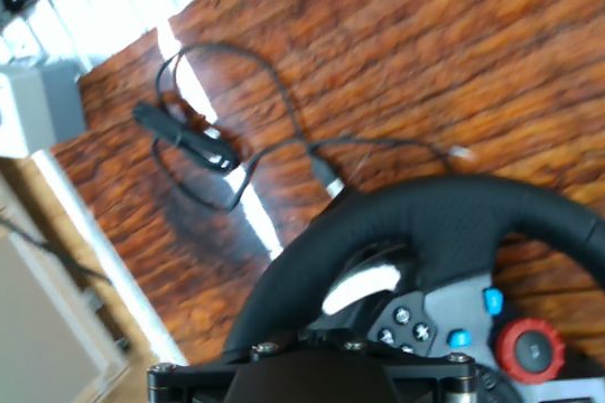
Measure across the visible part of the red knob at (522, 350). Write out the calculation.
Real size ~ 3.9 cm
Edges: (495, 350), (564, 350)
Size in the image = 564 - 495 = 69 px
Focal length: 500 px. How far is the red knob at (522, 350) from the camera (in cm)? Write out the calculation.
Depth = focal length * real size / size in the image = 500 * 3.9 / 69 = 28.3 cm
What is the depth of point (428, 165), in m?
0.392
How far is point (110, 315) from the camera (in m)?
2.153
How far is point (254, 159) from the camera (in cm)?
44.8
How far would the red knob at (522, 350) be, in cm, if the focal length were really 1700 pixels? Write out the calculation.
Depth = focal length * real size / size in the image = 1700 * 3.9 / 69 = 96.1 cm
